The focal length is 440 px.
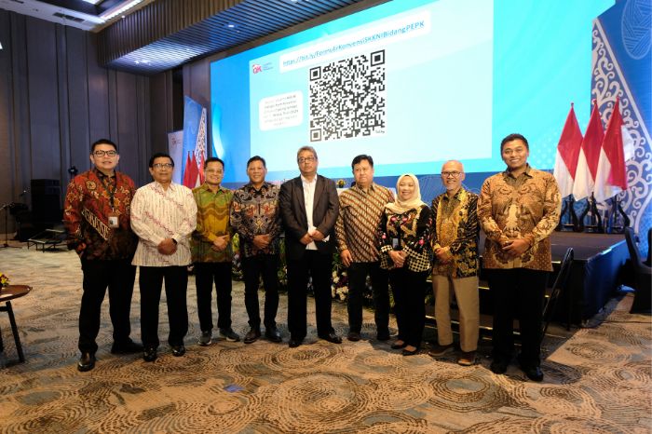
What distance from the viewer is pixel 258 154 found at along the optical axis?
8125 millimetres

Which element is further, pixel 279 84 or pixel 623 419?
pixel 279 84

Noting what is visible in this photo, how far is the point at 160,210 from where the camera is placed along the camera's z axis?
8.92ft

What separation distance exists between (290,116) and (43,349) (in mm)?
5415

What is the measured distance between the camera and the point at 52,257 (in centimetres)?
788

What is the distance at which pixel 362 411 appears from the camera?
82.4 inches

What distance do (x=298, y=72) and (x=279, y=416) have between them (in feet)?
20.8

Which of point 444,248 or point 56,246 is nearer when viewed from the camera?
point 444,248

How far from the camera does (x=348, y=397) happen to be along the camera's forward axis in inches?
88.4

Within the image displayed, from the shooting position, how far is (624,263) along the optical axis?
4484 millimetres

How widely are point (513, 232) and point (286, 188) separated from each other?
149 cm

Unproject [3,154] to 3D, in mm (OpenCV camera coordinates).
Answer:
(-7412, -1444, 10008)

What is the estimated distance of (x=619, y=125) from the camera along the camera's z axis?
15.4ft

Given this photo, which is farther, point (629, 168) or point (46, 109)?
point (46, 109)

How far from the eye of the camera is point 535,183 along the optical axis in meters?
2.42

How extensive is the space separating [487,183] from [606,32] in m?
3.46

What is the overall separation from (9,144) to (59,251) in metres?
3.39

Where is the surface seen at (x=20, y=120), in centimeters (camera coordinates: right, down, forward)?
(-713, -225, 1016)

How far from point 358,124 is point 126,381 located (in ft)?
16.7

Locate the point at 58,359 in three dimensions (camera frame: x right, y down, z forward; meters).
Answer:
(-1.74, 0.93, 2.84)

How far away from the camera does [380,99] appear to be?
6383mm

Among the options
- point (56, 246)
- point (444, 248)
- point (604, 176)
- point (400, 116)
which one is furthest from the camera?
point (56, 246)

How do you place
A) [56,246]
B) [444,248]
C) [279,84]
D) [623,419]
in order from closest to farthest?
[623,419]
[444,248]
[279,84]
[56,246]
